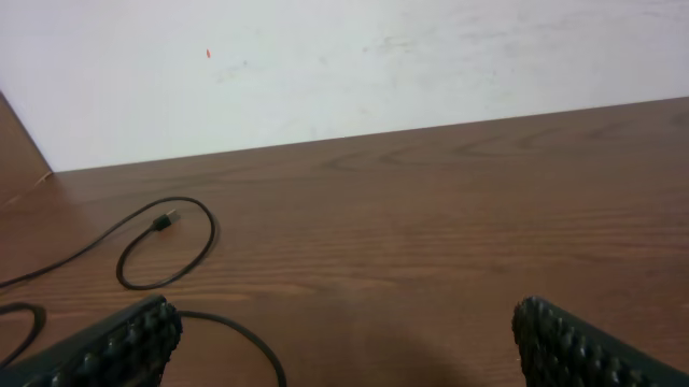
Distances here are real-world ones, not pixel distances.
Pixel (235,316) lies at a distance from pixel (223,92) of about 0.39 meters.
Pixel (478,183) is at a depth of 0.44 meters.
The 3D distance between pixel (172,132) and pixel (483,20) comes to 0.53 meters.
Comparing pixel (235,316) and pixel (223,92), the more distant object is pixel (223,92).
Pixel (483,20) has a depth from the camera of 0.52 meters.
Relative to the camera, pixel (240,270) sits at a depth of 0.36 meters.
